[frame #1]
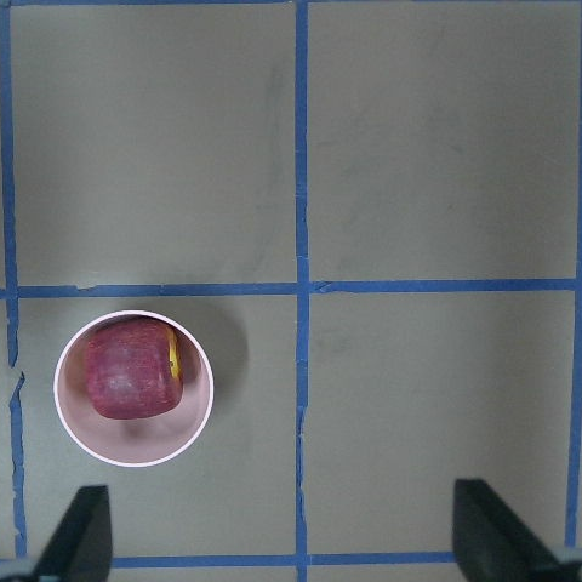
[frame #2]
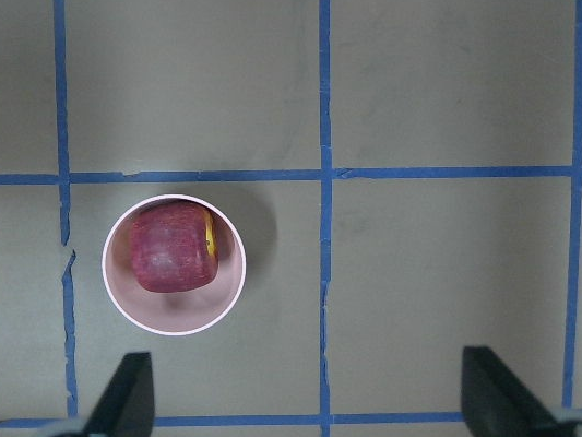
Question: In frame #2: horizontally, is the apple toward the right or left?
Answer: left

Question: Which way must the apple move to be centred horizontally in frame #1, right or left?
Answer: right

